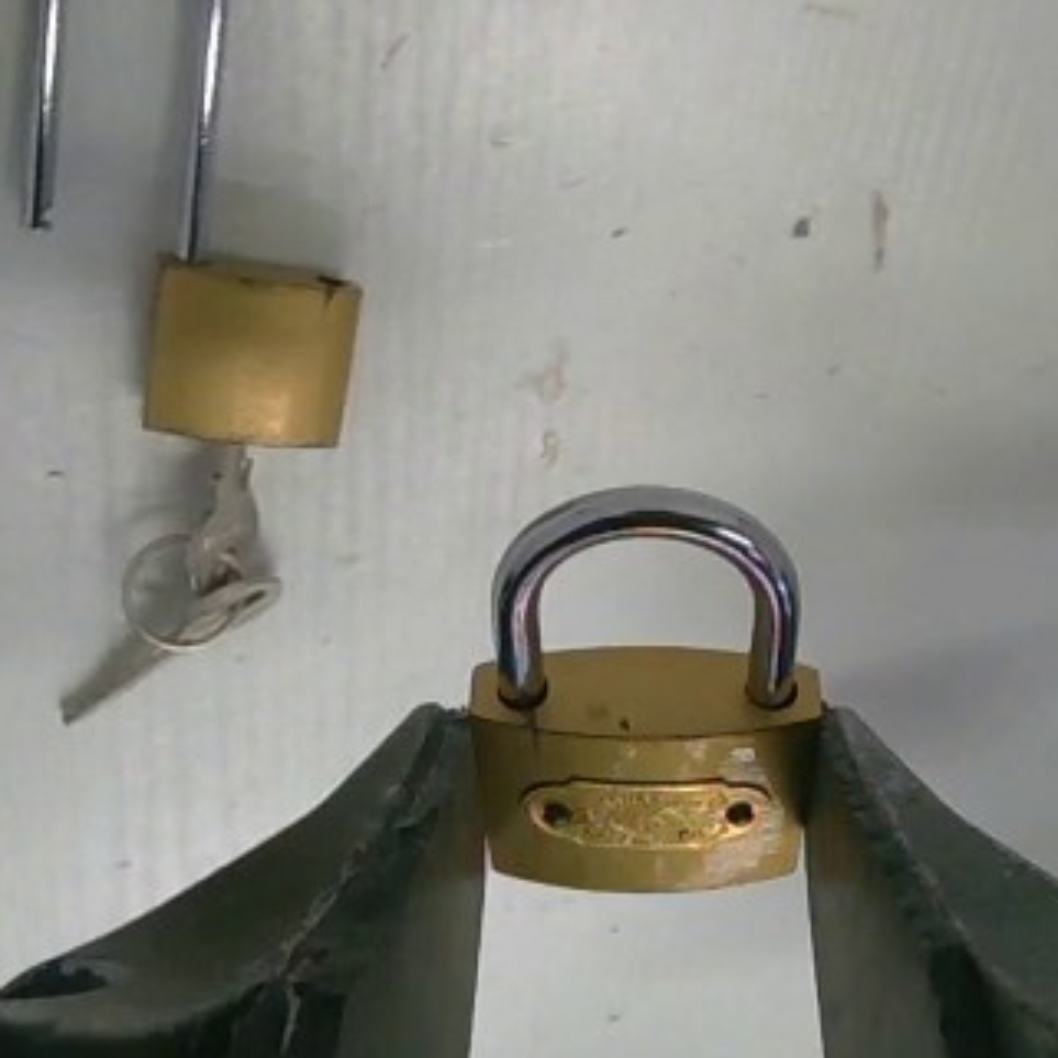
Could you estimate how far the padlock seen at (644,769) is from the camera? Spell it out. -> five inches
Is the padlock seen at (644,769) small enough across to fit a 0.6 inches opening? Write 1 for yes and 0 for no. -> 0
